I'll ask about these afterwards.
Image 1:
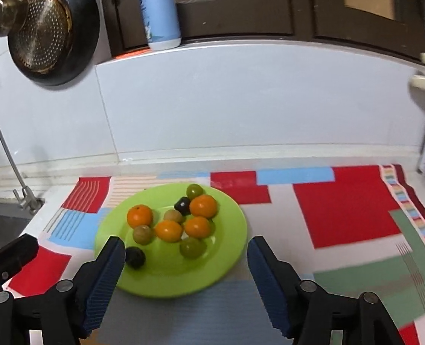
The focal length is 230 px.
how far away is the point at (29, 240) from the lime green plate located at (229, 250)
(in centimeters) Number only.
22.8
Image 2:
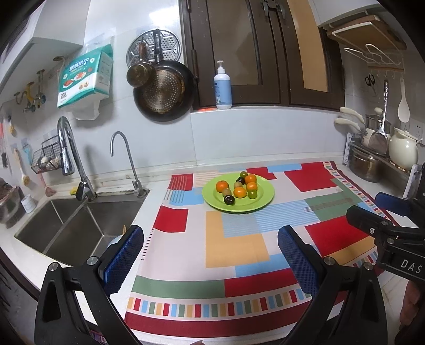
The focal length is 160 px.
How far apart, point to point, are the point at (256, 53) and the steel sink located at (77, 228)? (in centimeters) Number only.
103.1
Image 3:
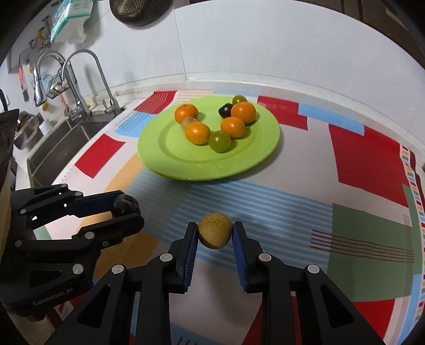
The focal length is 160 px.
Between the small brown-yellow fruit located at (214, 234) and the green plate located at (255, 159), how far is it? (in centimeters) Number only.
10.9
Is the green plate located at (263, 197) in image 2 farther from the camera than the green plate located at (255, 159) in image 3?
Yes
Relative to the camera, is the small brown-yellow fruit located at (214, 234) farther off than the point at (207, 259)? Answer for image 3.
No
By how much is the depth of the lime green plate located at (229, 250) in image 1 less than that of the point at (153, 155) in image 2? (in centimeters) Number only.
33.1
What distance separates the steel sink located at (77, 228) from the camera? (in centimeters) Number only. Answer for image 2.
48.8
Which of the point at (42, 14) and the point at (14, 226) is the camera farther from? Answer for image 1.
point at (14, 226)
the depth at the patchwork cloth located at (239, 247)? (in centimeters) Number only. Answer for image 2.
31.9
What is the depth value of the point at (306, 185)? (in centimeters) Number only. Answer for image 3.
17.5
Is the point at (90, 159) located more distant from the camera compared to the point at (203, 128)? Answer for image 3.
Yes
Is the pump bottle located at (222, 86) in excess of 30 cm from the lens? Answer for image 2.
Yes
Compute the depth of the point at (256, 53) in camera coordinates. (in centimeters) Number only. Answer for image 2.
49.8
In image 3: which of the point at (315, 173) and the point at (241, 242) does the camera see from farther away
point at (315, 173)
